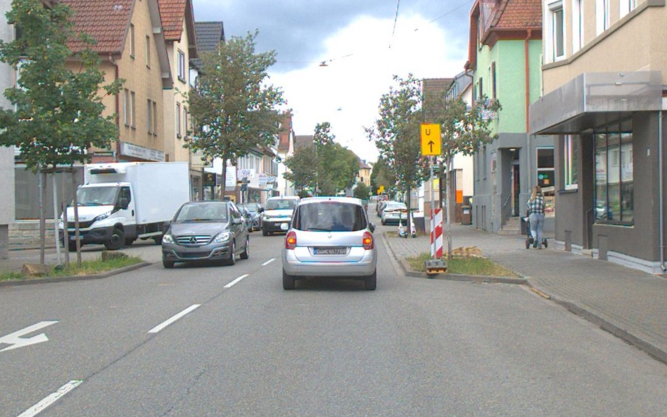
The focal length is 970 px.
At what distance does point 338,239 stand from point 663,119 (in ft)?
22.2

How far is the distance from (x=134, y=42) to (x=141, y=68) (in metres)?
1.32

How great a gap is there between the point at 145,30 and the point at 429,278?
30.1 meters

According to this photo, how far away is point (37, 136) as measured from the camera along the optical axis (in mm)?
21383

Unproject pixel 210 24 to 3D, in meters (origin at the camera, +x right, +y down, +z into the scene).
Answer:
(-8.42, -12.03, 66.70)

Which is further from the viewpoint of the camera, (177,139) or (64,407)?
(177,139)

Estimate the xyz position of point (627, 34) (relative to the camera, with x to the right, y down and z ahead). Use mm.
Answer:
(6048, -3404, 19903)

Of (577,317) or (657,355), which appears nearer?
(657,355)

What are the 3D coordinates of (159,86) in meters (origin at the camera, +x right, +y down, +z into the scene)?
(-8.66, -5.79, 48.48)

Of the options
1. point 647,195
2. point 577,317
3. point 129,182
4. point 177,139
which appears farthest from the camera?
point 177,139

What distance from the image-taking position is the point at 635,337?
1097 centimetres

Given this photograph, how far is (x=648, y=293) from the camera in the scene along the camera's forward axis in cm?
1474

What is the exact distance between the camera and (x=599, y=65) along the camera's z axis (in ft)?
73.6

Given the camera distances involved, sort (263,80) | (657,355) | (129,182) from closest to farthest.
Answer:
1. (657,355)
2. (129,182)
3. (263,80)

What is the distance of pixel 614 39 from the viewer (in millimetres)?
21034

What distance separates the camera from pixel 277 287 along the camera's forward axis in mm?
17034

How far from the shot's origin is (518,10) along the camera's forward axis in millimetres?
39858

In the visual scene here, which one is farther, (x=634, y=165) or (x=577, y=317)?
(x=634, y=165)

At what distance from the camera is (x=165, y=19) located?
53.0 m

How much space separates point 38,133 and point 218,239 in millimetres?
5404

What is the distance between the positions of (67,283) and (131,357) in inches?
405

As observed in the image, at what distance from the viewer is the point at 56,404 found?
284 inches

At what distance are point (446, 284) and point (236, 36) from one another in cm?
3072
